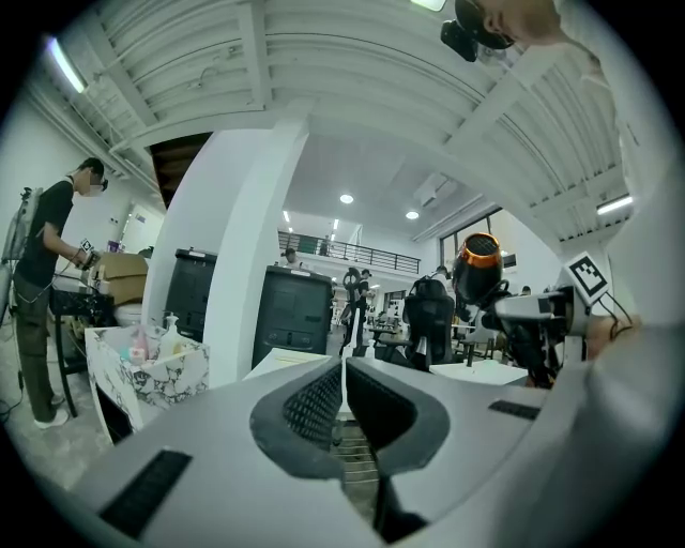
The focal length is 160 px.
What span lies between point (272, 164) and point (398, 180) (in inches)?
208.43

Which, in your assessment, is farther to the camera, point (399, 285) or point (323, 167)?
point (399, 285)

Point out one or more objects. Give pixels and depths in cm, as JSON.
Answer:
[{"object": "dryer", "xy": [478, 268], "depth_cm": 19.3}]

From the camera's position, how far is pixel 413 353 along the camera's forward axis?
4.501 ft

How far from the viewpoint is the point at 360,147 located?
3817 millimetres

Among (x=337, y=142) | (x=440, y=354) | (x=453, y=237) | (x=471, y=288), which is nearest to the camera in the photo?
(x=471, y=288)

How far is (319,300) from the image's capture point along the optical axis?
1162mm

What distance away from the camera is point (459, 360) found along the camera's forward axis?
45.95 inches

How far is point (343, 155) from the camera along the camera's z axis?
413.4 cm

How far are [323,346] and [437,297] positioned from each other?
1.031m

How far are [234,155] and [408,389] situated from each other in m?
2.208

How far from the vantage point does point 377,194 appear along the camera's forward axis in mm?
5561

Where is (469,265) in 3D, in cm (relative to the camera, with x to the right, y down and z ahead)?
(18.5, -1.4, 20.2)

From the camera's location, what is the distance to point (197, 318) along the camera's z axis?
35.28 inches

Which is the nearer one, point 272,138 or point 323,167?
point 272,138

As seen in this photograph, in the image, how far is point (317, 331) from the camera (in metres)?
1.119

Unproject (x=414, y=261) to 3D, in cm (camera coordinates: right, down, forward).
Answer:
(346.6, -65.7, 745.0)

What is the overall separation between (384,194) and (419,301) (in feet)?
17.592
